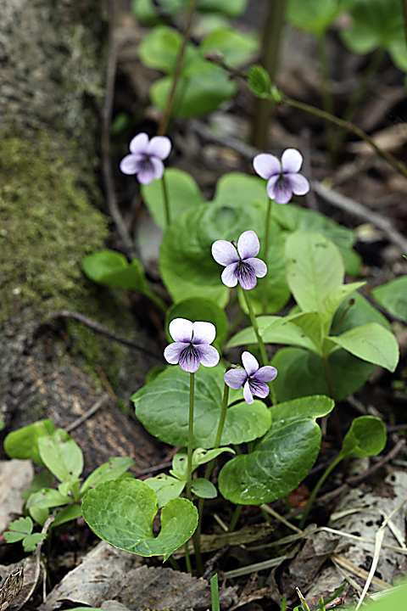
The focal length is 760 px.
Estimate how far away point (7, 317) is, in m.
0.312
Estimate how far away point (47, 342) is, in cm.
31.6
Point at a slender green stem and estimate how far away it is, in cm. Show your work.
Pixel: (190, 440)
Edge pixels: (188, 497), (192, 373)
Span in pixels = √((192 - 188)² + (497 - 373)²) = 124 px
Physical span ≈ 3.6 cm
Distance from the camera = focal length × physical span / span in pixels = 760 × 3.6 / 124 = 22.1 cm
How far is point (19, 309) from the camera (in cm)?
31.5
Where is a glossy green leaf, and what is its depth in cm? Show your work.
Pixel: (208, 406)
Edge pixels: (131, 398), (269, 423)
Span in pixels = √((269 - 131)² + (423 - 398)²) = 140 px
Physical span ≈ 4.6 cm
Distance from the camera = focal length × physical span / span in pixels = 760 × 4.6 / 140 = 25.0 cm
